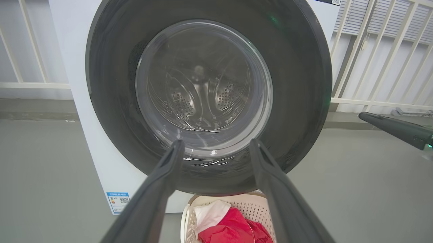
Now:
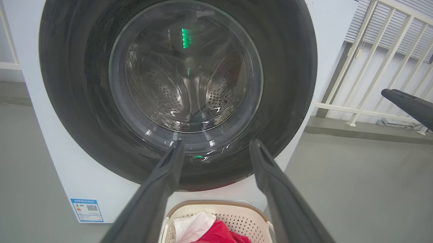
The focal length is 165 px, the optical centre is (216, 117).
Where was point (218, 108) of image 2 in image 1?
[227, 109]
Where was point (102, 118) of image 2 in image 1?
[132, 122]
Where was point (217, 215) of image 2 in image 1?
[232, 203]
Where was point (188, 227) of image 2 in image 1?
[206, 214]
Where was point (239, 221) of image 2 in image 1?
[252, 209]
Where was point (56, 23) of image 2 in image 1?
[97, 52]
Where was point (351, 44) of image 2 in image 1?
[355, 37]
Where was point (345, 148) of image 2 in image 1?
[358, 140]
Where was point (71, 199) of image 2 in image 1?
[107, 193]
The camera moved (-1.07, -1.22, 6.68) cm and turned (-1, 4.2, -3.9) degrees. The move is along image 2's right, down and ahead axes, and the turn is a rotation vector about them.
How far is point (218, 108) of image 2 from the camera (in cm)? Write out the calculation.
Same point in image 1: (227, 109)
Lens distortion: small
Without the rotation = (227, 109) rotated by (1, -4.2, 3.9) degrees = (216, 106)
Disparity in x = 216 - 218 = -2 px, too small to triangulate
Estimated depth ≈ 39.3 cm
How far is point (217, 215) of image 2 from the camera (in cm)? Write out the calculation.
Same point in image 1: (232, 203)
Lens distortion: small
Without the rotation = (232, 203) rotated by (1, -4.2, 3.9) degrees = (214, 200)
Disparity in y = 200 - 215 = -15 px
Pixels from centre = 200 - 117 = 83 px
Depth = (focal length × move down - pixels from centre × move ahead) / disparity = (165 × (-1.22) - 83 × 6.68) / (-15) = (-201.3 - 554.44) / (-15) = -755.74 / (-15) = 50.4 cm
